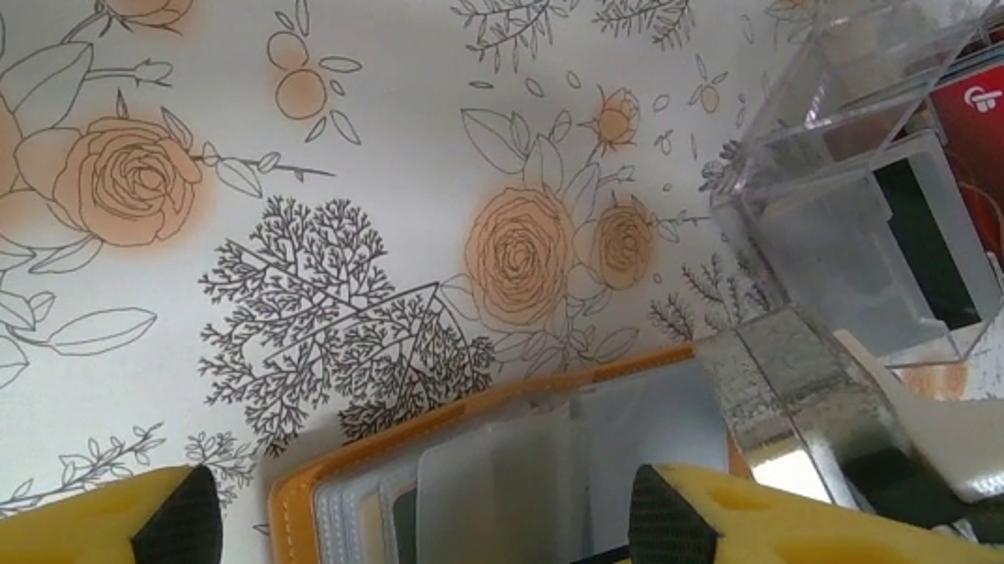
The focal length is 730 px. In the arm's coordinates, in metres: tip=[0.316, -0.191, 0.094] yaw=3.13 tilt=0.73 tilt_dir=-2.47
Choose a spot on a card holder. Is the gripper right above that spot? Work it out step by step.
Card holder: pixel (557, 482)
Going straight down, the gripper lands at: (218, 387)
Error right in the picture ≈ 0.086 m
Error up in the picture ≈ -0.035 m
Picture right, in the arm's axes = (cos(yaw), sin(yaw)) = (cos(3.13), sin(3.13)) = (-1.000, 0.012)
Picture up, in the arm's axes = (-sin(yaw), cos(yaw)) = (-0.012, -1.000)
Move = error right × picture right + error up × picture up = 0.086 × (-1.000, 0.012) + (-0.035) × (-0.012, -1.000) = (-0.086, 0.036) m
Goal = tip + move = (0.316, -0.191) + (-0.086, 0.036) = (0.230, -0.155) m
Distance to move = √((-0.086)² + 0.036²) = 0.093 m
Lined up (within 0.02 m)? 0.093 ≥ 0.02, so no
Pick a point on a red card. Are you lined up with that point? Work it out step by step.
Red card: pixel (976, 94)
Going straight down, the gripper lands at: (218, 387)
Error right in the picture ≈ 0.224 m
Error up in the picture ≈ 0.072 m
Picture right, in the arm's axes = (cos(yaw), sin(yaw)) = (cos(3.13), sin(3.13)) = (-1.000, 0.012)
Picture up, in the arm's axes = (-sin(yaw), cos(yaw)) = (-0.012, -1.000)
Move = error right × picture right + error up × picture up = 0.224 × (-1.000, 0.012) + 0.072 × (-0.012, -1.000) = (-0.225, -0.069) m
Goal = tip + move = (0.316, -0.191) + (-0.225, -0.069) = (0.091, -0.260) m
Distance to move = √((-0.225)² + (-0.069)²) = 0.235 m
Lined up (within 0.02 m)? 0.235 ≥ 0.02, so no
